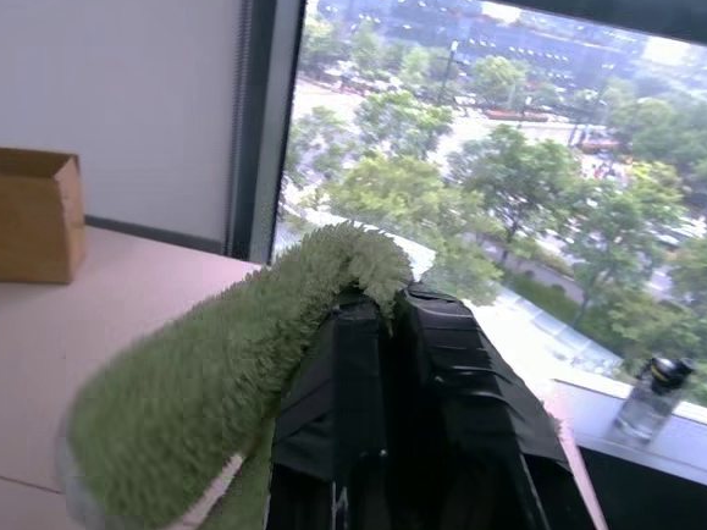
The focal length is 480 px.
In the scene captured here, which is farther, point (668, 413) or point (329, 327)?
point (668, 413)

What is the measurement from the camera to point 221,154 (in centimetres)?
76.9

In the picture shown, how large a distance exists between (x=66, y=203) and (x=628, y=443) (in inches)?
37.84

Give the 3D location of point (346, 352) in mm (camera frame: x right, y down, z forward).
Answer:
(-1, 12, 66)

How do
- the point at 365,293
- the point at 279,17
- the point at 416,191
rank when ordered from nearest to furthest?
the point at 365,293 < the point at 279,17 < the point at 416,191

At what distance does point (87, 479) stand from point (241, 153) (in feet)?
2.362

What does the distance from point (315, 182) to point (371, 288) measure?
0.826 m

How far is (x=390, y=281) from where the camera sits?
0.290 feet

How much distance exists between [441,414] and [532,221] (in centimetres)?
88.4

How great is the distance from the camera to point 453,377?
0.063m

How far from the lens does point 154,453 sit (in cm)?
9.1

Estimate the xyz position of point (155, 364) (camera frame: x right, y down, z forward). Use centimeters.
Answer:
(-4.0, 2.0, 9.5)

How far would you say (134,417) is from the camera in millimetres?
92

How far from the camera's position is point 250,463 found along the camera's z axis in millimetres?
92

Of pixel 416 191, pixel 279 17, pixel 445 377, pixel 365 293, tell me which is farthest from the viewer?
pixel 416 191

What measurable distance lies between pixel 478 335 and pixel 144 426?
0.066m

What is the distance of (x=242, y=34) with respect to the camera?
697mm

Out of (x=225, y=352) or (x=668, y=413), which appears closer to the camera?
(x=225, y=352)

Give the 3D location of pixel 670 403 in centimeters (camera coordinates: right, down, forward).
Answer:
(57.2, 25.0, 88.0)

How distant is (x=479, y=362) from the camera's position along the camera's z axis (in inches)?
2.62

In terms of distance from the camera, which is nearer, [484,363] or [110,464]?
[484,363]

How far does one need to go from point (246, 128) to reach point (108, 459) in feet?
2.412

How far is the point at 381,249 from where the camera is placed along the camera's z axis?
9.2 cm
